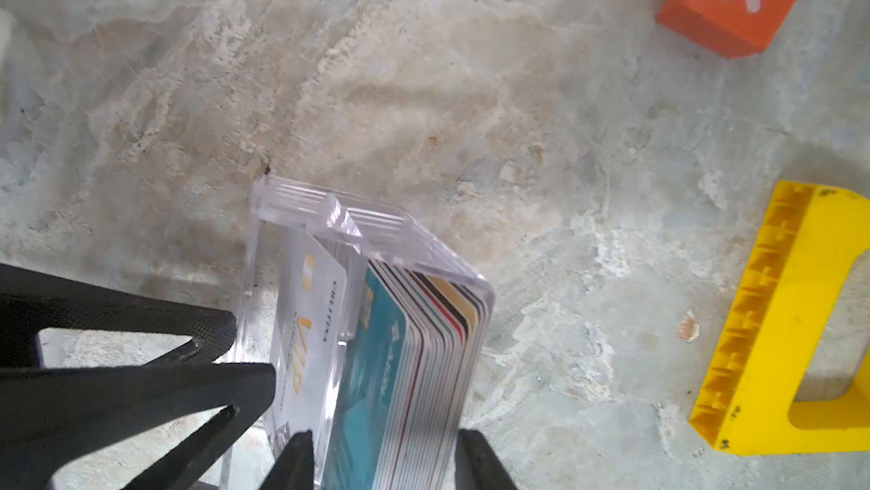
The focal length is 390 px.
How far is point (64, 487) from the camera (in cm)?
19.7
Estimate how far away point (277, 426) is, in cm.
15.2
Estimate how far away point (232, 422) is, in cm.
12.8
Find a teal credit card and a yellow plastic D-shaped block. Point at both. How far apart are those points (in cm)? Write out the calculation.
Teal credit card: pixel (374, 350), depth ≈ 9.9 cm
Yellow plastic D-shaped block: pixel (739, 394), depth ≈ 14.3 cm
Difference across the image ≈ 13.6 cm
Depth difference = 14.3 - 9.9 = 4.4 cm
Total distance = sqrt(difference across the image^2 + depth difference^2) = sqrt(13.6^2 + 4.4^2) = 14.3 cm
